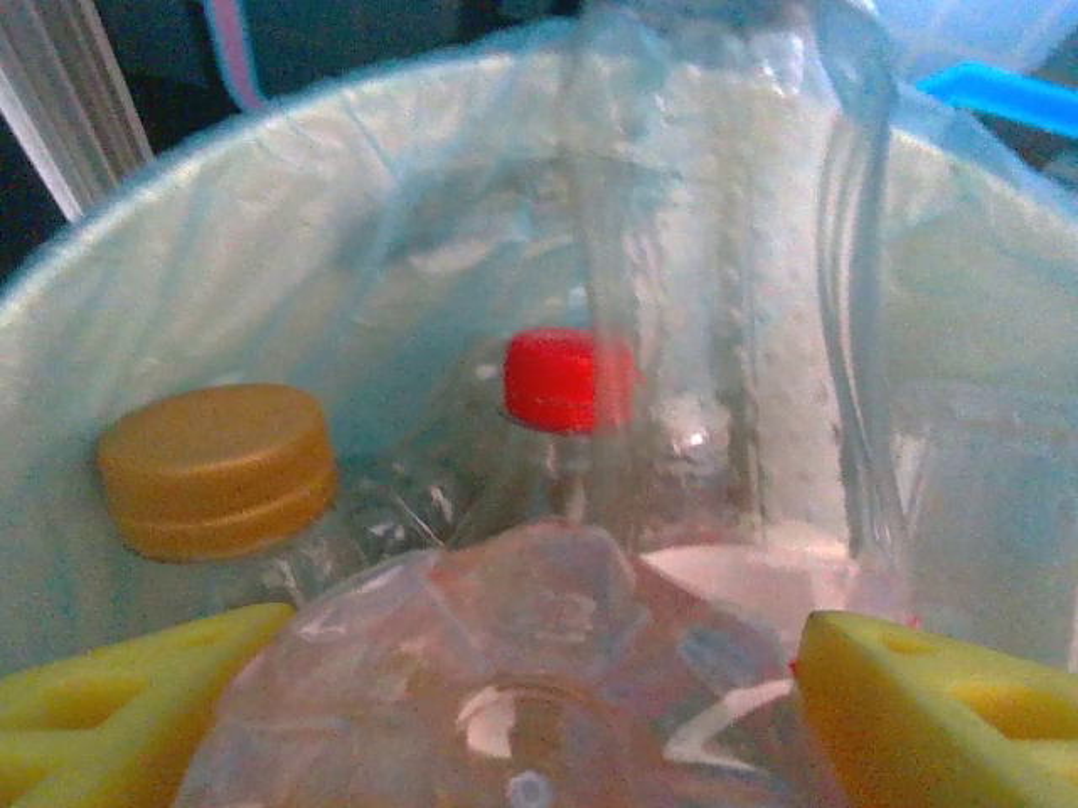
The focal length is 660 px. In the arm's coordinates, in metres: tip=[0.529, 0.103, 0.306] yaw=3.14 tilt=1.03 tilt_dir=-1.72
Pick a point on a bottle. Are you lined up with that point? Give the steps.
Bottle: at (551, 425)
Where the gripper would land if lowered straight down: (547, 643)
Gap right in the picture ~ 0.008 m
Gap up in the picture ~ 0.053 m
Picture right, in the arm's axes = (cos(yaw), sin(yaw)) = (cos(3.14), sin(3.14)) = (-1.000, 0.002)
Picture up, in the arm's axes = (-sin(yaw), cos(yaw)) = (-0.002, -1.000)
Move = gap right * picture right + gap up * picture up = 0.008 * (-1.000, 0.002) + 0.053 * (-0.002, -1.000) = (-0.008, -0.053) m
New position = tip + move = (0.529, 0.103) + (-0.008, -0.053) = (0.521, 0.050) m
Length of the move = sqrt((-0.008)**2 + (-0.053)**2) = 0.054 m
Lined up (within 0.02 m)? 0.054 >= 0.02, so no
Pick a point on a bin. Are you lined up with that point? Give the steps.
Bin: at (330, 243)
Where the gripper would land if lowered straight down: (547, 643)
Gap right in the picture ~ -0.046 m
Gap up in the picture ~ 0.089 m
Picture right, in the arm's axes = (cos(yaw), sin(yaw)) = (cos(3.14), sin(3.14)) = (-1.000, 0.002)
Picture up, in the arm's axes = (-sin(yaw), cos(yaw)) = (-0.002, -1.000)
Move = gap right * picture right + gap up * picture up = -0.046 * (-1.000, 0.002) + 0.089 * (-0.002, -1.000) = (0.046, -0.089) m
New position = tip + move = (0.529, 0.103) + (0.046, -0.089) = (0.575, 0.014) m
Length of the move = sqrt(0.046**2 + (-0.089)**2) = 0.100 m
Lined up (within 0.02 m)? 0.100 >= 0.02, so no
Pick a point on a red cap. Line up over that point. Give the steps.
Red cap: at (548, 361)
Where the gripper would land if lowered straight down: (547, 643)
Gap right in the picture ~ 0.005 m
Gap up in the picture ~ 0.063 m
Picture right, in the arm's axes = (cos(yaw), sin(yaw)) = (cos(3.14), sin(3.14)) = (-1.000, 0.002)
Picture up, in the arm's axes = (-sin(yaw), cos(yaw)) = (-0.002, -1.000)
Move = gap right * picture right + gap up * picture up = 0.005 * (-1.000, 0.002) + 0.063 * (-0.002, -1.000) = (-0.005, -0.063) m
New position = tip + move = (0.529, 0.103) + (-0.005, -0.063) = (0.524, 0.040) m
Length of the move = sqrt((-0.005)**2 + (-0.063)**2) = 0.063 m
Lined up to begin with (within 0.02 m)? 0.063 >= 0.02, so no
